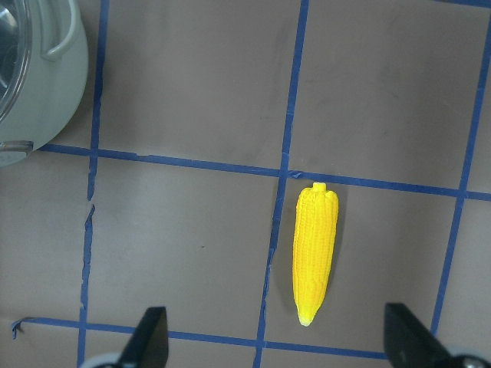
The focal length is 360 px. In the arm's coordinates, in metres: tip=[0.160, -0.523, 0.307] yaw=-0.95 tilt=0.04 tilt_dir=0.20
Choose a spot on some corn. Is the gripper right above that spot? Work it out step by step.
Corn: at (316, 220)
Going straight down, the gripper lands at: (254, 214)
Error right in the image ≈ 0.072 m
Error up in the image ≈ -0.002 m
Image right, in the arm's axes = (cos(yaw), sin(yaw)) = (cos(-0.95), sin(-0.95)) = (0.582, -0.813)
Image up, in the arm's axes = (-sin(yaw), cos(yaw)) = (0.813, 0.582)
Move = error right × image right + error up × image up = 0.072 × (0.582, -0.813) + (-0.002) × (0.813, 0.582) = (0.040, -0.060) m
Target = tip + move = (0.160, -0.523) + (0.040, -0.060) = (0.200, -0.583) m
Distance to move = √(0.040² + (-0.060)²) = 0.072 m
Lined up (within 0.02 m)? 0.072 ≥ 0.02, so no
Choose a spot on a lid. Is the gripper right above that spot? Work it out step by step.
Lid: at (12, 37)
Going straight down, the gripper lands at: (254, 214)
Error right in the image ≈ -0.264 m
Error up in the image ≈ 0.213 m
Image right, in the arm's axes = (cos(yaw), sin(yaw)) = (cos(-0.95), sin(-0.95)) = (0.582, -0.813)
Image up, in the arm's axes = (-sin(yaw), cos(yaw)) = (0.813, 0.582)
Move = error right × image right + error up × image up = -0.264 × (0.582, -0.813) + 0.213 × (0.813, 0.582) = (0.020, 0.339) m
Target = tip + move = (0.160, -0.523) + (0.020, 0.339) = (0.180, -0.184) m
Distance to move = √(0.020² + 0.339²) = 0.340 m
Lined up (within 0.02 m)? 0.340 ≥ 0.02, so no
